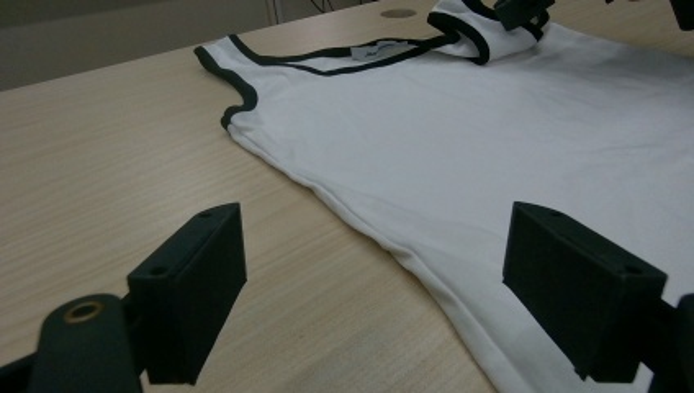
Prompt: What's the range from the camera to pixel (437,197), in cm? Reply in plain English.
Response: The z-distance from the camera to pixel (437,197) is 18.4 centimeters.

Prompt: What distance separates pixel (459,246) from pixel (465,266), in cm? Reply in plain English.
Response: Pixel (459,246) and pixel (465,266) sit about 1.1 centimeters from each other.

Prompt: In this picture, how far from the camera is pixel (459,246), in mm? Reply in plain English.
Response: Pixel (459,246) lies at roughly 158 millimeters from the camera.

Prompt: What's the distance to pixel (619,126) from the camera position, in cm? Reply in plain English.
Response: From the lens, pixel (619,126) is about 22.4 centimeters away.

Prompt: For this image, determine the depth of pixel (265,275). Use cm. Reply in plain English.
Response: Measured from the camera, pixel (265,275) is 15.6 centimeters away.

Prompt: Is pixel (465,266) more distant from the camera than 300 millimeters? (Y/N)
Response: N.

